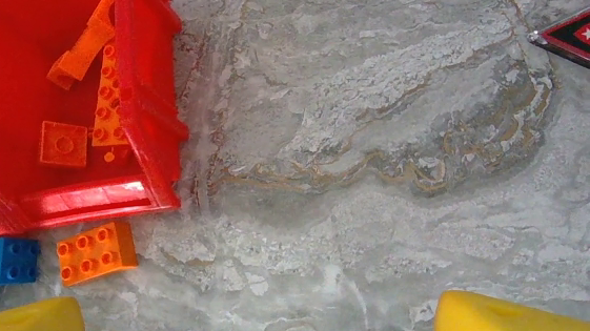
(1) Which border of the image, right or left, is farther from the orange lego near <98, 252>?
Solution: right
(2) Which image direction, right or left, takes a centred tool away from the containers near <154, 107>?
Solution: right
